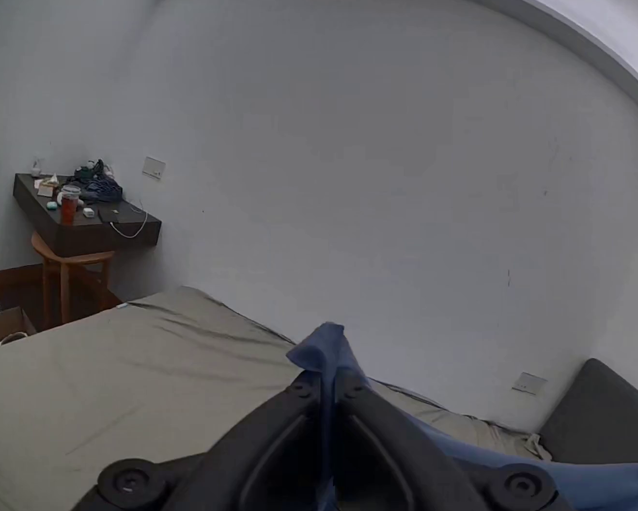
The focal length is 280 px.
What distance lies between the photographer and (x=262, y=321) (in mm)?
1226

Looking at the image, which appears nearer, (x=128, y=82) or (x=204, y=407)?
(x=204, y=407)

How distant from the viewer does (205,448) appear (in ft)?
1.766

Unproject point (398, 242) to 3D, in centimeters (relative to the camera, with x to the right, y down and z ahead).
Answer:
(30.9, -5.2, 103.7)

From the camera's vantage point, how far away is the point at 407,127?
3.193 feet

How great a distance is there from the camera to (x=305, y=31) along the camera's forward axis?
101.4cm

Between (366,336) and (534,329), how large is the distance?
75.5 cm

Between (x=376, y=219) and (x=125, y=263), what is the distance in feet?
4.861

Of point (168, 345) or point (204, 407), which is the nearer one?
point (204, 407)

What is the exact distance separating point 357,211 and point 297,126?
44.3 centimetres

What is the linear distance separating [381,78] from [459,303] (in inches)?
38.51

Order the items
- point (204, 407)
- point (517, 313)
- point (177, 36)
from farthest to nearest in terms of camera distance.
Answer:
point (177, 36), point (517, 313), point (204, 407)

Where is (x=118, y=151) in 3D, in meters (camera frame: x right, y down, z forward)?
(-1.270, -0.652, 1.369)

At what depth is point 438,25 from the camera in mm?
865

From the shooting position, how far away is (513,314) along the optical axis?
3.100ft

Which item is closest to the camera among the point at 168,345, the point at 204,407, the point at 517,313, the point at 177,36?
the point at 204,407

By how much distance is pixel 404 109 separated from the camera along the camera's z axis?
0.967 metres

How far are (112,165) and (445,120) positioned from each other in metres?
1.896

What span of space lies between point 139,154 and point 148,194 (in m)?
0.265

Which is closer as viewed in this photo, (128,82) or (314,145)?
(314,145)

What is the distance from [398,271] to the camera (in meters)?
1.049

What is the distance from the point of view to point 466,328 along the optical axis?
1004mm

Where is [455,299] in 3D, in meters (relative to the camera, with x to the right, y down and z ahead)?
(0.544, 0.176, 1.004)
